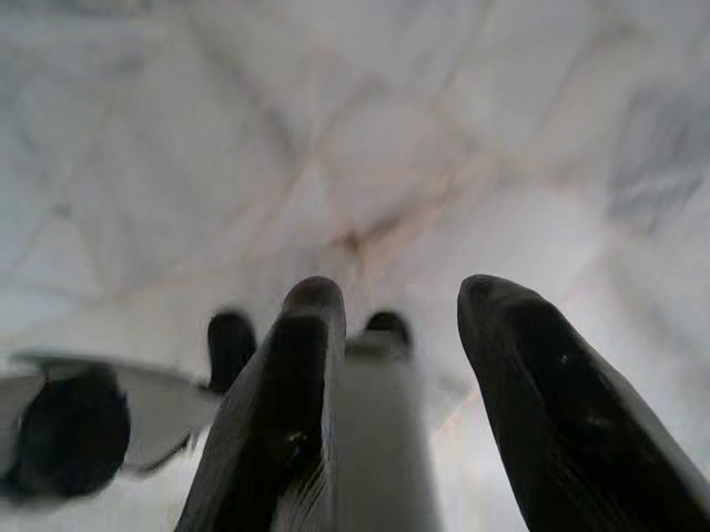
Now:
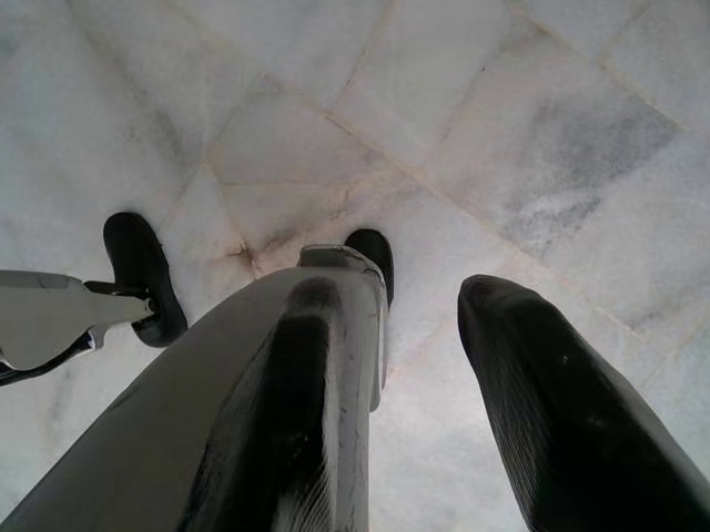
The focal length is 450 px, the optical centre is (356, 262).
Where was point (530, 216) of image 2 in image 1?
[632, 198]
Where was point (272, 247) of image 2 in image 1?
[378, 234]
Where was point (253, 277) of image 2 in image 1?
[360, 261]
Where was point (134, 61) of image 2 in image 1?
[250, 68]
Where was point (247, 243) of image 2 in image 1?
[353, 230]
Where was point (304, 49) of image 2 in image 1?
[407, 52]
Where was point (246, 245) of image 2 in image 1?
[352, 232]
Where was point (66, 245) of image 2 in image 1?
[178, 236]
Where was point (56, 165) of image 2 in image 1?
[173, 162]
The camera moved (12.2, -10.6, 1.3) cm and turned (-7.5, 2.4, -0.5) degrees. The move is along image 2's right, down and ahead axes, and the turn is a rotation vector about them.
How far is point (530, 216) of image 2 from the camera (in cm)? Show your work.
In image 1: (632, 198)
Lens distortion: small
Corrected for the turn = (632, 198) rotated by (7.5, -2.4, 0.5) degrees = (614, 141)
Shift in x = 614 - 530 = 84 px
Pixels from centre = 614 - 356 = 258 px
Depth = (focal length * move right - pixels from centre * move ahead) / shift = (450 * 12.2 - 258 * 1.3) / 84 = (5490 - 335.4) / 84 = 5154.6 / 84 = 61.4 cm
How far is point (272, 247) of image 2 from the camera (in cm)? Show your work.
In image 1: (378, 234)
Lens distortion: small
Corrected for the turn = (378, 234) rotated by (7.5, -2.4, 0.5) degrees = (360, 174)
Shift in x = 360 - 272 = 88 px
Pixels from centre = 360 - 356 = 4 px
Depth = (focal length * move right - pixels from centre * move ahead) / shift = (450 * 12.2 - 4 * 1.3) / 88 = (5490 - 5.2) / 88 = 5484.8 / 88 = 62.3 cm
